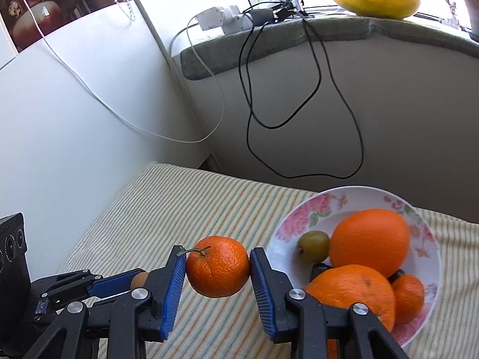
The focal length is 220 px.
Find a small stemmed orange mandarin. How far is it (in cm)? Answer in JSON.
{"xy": [218, 272], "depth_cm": 10.4}
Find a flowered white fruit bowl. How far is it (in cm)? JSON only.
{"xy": [298, 215], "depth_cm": 21.8}
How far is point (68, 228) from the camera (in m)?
0.38
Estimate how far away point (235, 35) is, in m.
0.34
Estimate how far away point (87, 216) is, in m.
0.41
